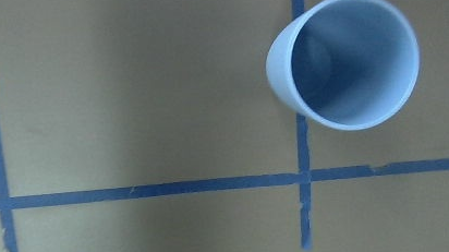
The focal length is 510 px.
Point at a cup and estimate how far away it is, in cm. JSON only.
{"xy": [342, 63], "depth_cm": 38.1}
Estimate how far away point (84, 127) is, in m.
0.392
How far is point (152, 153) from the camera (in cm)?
39.9
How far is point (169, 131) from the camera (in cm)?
39.7
